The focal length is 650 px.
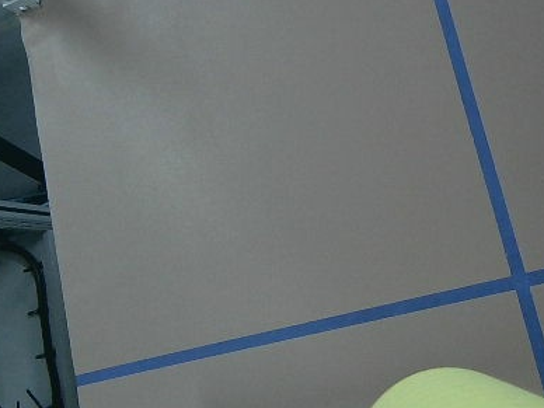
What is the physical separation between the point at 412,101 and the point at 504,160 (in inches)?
3.28

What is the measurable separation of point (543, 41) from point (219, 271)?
0.312 metres

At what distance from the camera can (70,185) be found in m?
0.620

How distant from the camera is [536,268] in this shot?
45.3 centimetres

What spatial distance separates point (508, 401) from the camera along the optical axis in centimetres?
17.8

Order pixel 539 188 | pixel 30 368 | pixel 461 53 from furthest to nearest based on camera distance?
pixel 30 368, pixel 461 53, pixel 539 188

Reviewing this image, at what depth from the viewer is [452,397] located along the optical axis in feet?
0.611

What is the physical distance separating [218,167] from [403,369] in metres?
0.225

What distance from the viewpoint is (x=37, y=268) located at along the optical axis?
59.22 inches

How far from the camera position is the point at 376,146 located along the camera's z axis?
0.508 m

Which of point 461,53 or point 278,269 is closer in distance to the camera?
point 461,53

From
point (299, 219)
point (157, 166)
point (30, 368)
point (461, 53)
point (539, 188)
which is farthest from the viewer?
point (30, 368)

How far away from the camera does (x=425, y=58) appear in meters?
0.498

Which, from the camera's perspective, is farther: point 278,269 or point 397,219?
point 278,269

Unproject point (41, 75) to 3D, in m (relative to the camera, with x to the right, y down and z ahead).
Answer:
(-0.223, -0.125, 0.646)

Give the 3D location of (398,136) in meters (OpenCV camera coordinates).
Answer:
(0.099, -0.052, 0.501)

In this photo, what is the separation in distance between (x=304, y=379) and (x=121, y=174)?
9.66 inches

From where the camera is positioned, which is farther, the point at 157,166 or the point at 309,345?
the point at 157,166

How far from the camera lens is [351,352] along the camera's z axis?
19.72 inches

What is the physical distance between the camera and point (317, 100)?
1.742 feet

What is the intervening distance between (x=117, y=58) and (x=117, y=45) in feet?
0.040

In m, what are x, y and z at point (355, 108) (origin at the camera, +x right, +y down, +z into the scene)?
(0.067, -0.076, 0.517)

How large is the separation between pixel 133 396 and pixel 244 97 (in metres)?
0.273
